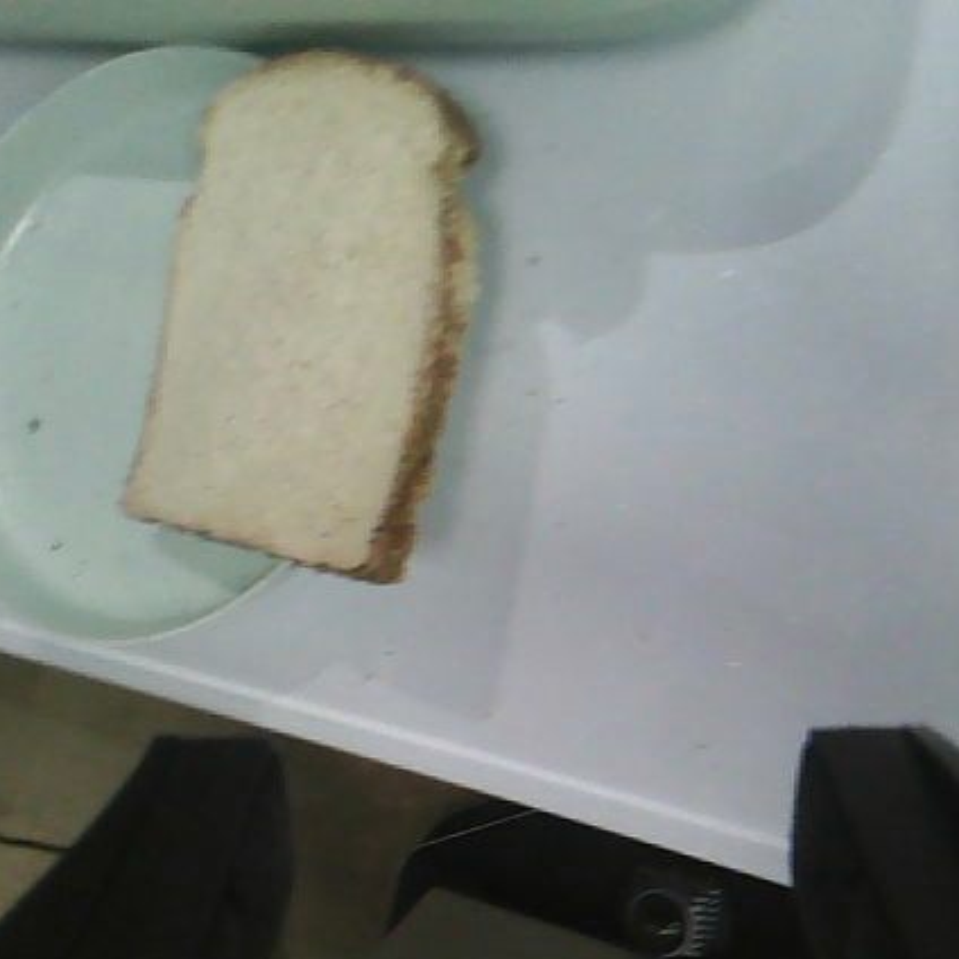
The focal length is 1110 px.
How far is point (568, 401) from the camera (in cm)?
29.9
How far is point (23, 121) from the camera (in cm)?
36.9
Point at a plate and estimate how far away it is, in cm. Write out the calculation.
Pixel: (39, 320)
Edge pixels: (79, 76), (102, 637)
Size in the image = sqrt((102 - 79)^2 + (637 - 76)^2) = 561 px
Physical size ≈ 18.1 cm
Depth = focal length * physical size / size in the image = 1110 * 18.1 / 561 = 35.8 cm
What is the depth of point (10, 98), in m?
0.407
